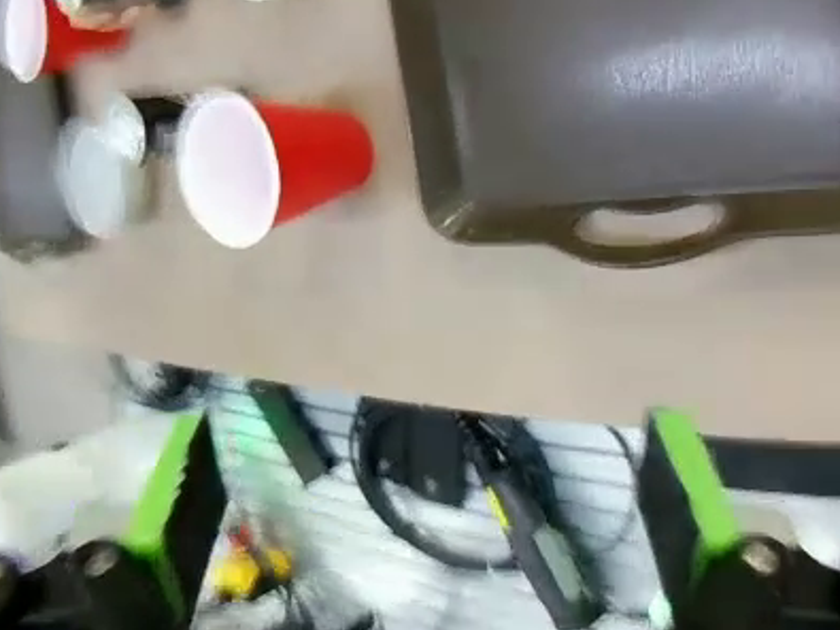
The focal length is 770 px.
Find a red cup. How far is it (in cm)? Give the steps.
Pixel: (243, 171)
Opposite edges: (175, 160), (351, 190)
Apparent size = sqrt((351 - 175)^2 + (190 - 160)^2) = 179 px
Actual size: about 12.4 cm
Depth = focal length * actual size / apparent size = 770 * 12.4 / 179 = 53.3 cm
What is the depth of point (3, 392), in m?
3.897
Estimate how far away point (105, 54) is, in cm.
74.6
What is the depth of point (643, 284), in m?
0.433
